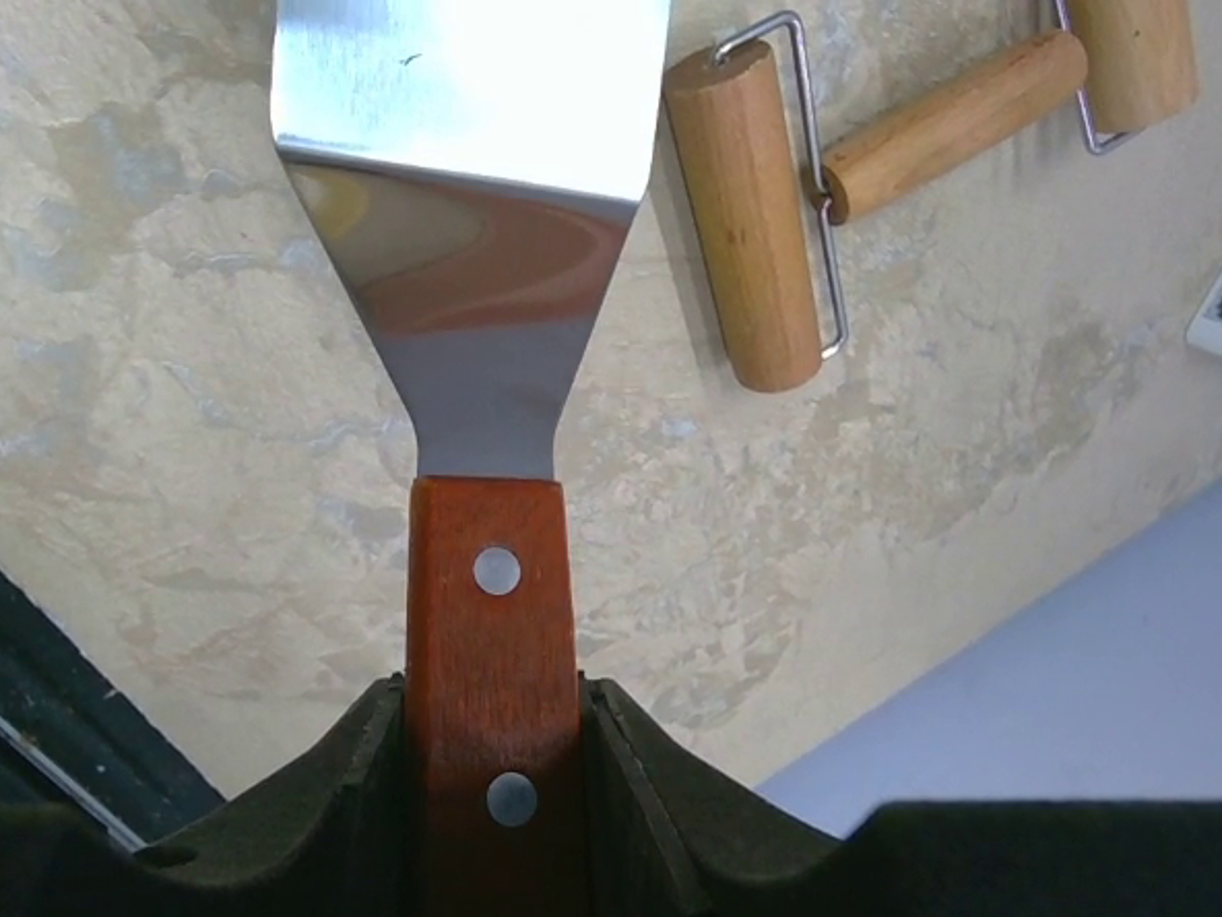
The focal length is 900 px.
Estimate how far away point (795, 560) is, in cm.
39.2
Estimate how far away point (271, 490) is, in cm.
26.7
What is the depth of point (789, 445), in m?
0.35
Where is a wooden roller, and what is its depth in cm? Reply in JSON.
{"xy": [940, 129], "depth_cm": 26.8}
